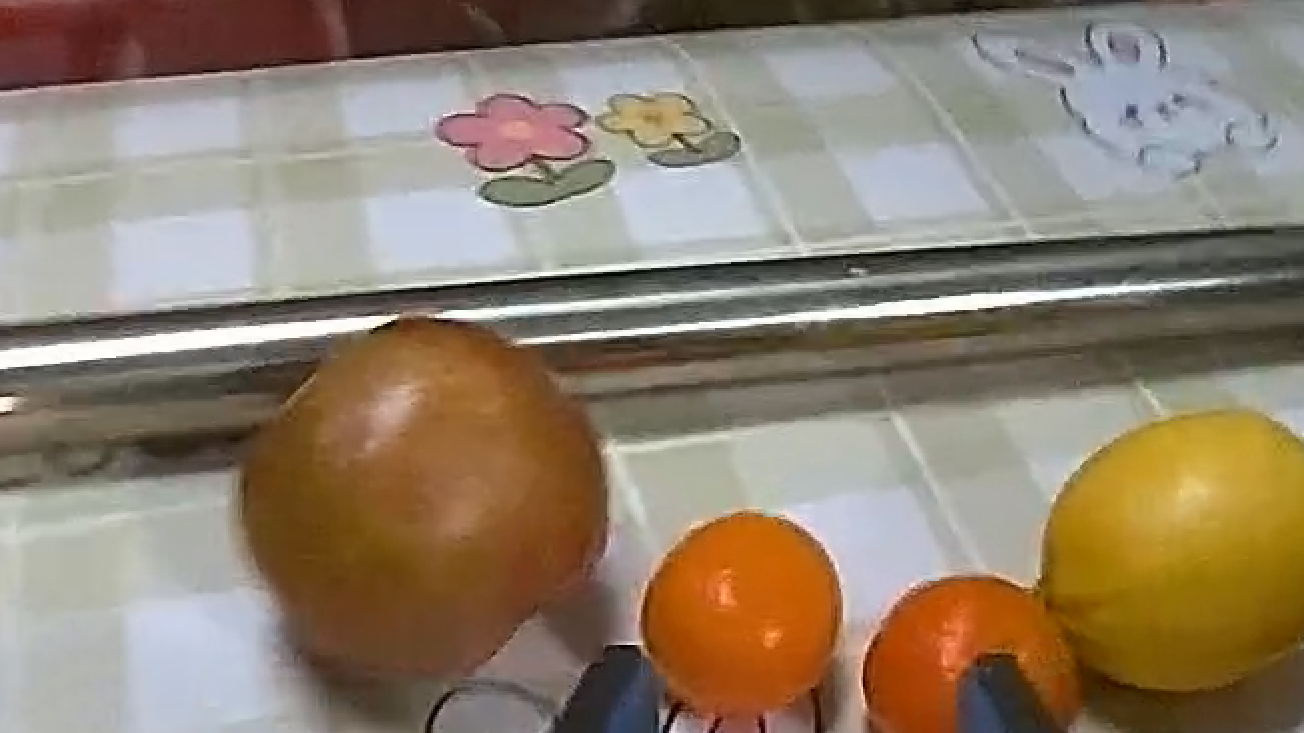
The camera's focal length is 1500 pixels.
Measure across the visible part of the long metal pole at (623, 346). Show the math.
Real size: about 2.6 cm
Opposite edges: (616, 273), (628, 394)
Size in the image = sqrt((628 - 616)^2 + (394 - 273)^2) = 122 px
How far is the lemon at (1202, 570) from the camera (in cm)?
29.0
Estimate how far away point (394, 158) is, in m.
0.39
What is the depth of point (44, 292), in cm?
33.2
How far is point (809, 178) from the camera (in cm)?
41.3
